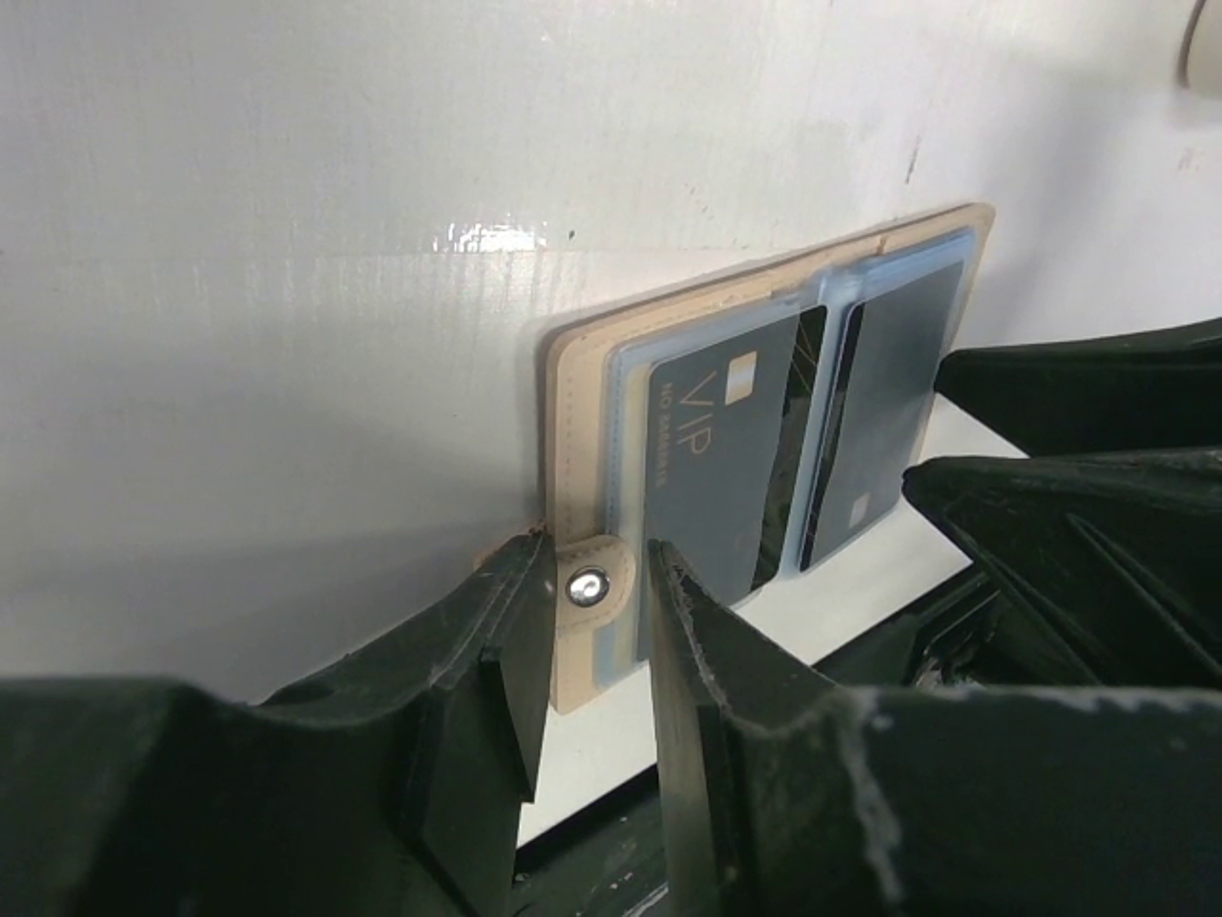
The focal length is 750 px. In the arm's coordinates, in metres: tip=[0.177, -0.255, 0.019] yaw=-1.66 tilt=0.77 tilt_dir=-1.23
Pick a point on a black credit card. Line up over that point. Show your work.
Black credit card: pixel (718, 402)
Where the gripper would land: (571, 527)
Gap right in the picture ≈ 0.039 m
Gap up in the picture ≈ 0.017 m
Picture right, in the arm's axes = (cos(yaw), sin(yaw)) = (cos(-1.66), sin(-1.66)) = (-0.089, -0.996)
Picture up, in the arm's axes = (-sin(yaw), cos(yaw)) = (0.996, -0.089)
Move = gap right × picture right + gap up × picture up = 0.039 × (-0.089, -0.996) + 0.017 × (0.996, -0.089) = (0.013, -0.040) m
Goal = tip + move = (0.177, -0.255) + (0.013, -0.040) = (0.190, -0.295) m
Distance to move = √(0.013² + (-0.040)²) = 0.042 m
Lined up before moving (within 0.02 m)? 0.042 ≥ 0.02, so no
